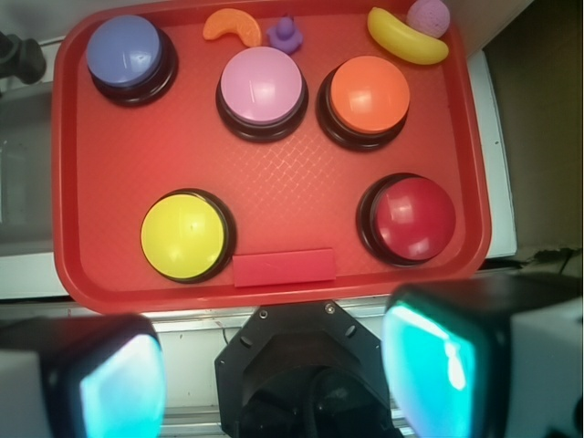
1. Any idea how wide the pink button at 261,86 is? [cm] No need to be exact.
7
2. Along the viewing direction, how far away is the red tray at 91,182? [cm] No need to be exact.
28
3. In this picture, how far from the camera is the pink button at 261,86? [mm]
255
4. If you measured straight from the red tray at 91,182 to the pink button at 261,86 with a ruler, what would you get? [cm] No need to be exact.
18
